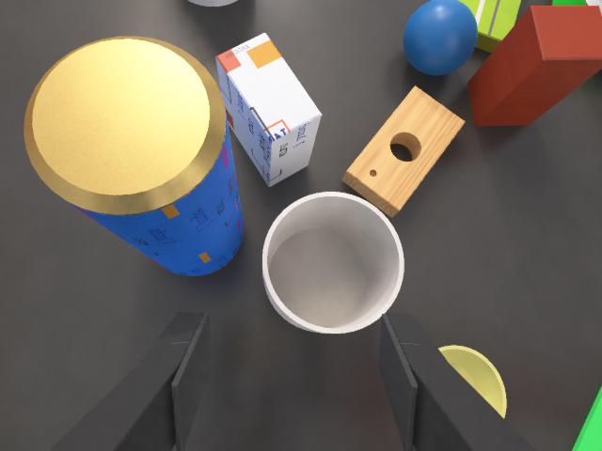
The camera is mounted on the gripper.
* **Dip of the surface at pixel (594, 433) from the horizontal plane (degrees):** 0 deg
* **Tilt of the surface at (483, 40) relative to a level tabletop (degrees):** 89 deg
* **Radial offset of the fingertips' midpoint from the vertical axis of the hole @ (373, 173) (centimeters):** 10.2 centimetres
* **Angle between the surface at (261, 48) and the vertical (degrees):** 90 deg
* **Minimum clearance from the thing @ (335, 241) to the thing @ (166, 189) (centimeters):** 1.6 centimetres
